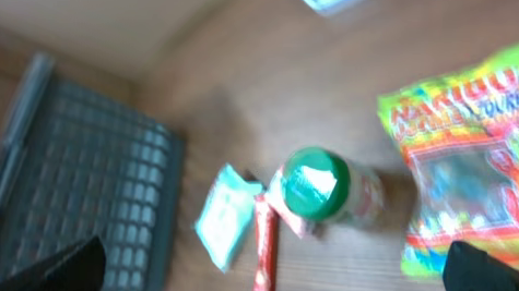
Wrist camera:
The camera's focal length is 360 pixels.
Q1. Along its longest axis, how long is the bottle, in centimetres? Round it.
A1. 10 cm

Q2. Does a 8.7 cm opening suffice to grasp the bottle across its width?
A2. Yes

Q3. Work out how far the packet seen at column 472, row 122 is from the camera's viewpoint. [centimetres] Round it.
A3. 28 cm

